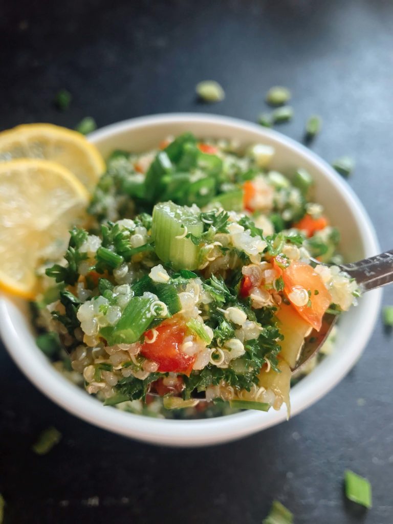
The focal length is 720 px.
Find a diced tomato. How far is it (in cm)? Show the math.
Position in the image: (309, 284)
Opposite edges: (290, 263), (321, 325)
Apparent size = √((321 - 290)² + (325 - 263)²) = 69 px
True size ≈ 1.4 cm
Depth = focal length × true size / apparent size = 720 × 1.4 / 69 = 14.6 cm
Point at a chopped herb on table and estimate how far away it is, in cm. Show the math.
Position in the image: (357, 488)
Opposite edges: (346, 470), (370, 507)
Apparent size = √((370 - 346)² + (507 - 470)²) = 44 px
True size ≈ 1.1 cm
Depth = focal length × true size / apparent size = 720 × 1.1 / 44 = 18.0 cm
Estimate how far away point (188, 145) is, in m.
0.197
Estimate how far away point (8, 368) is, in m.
0.190
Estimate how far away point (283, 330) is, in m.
0.152
